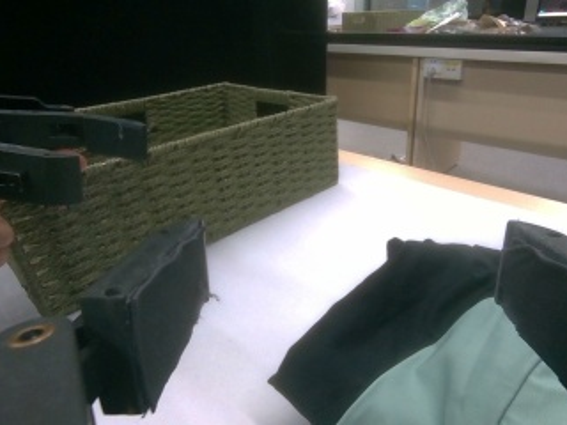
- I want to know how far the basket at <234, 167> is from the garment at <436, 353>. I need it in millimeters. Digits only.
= 282
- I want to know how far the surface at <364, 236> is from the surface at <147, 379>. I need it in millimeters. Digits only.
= 374
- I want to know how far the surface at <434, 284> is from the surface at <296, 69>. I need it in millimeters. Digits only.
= 908
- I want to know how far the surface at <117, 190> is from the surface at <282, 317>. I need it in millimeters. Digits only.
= 181
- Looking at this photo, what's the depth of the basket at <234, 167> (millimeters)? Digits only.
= 425
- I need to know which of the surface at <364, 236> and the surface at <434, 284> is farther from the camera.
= surface at <364, 236>
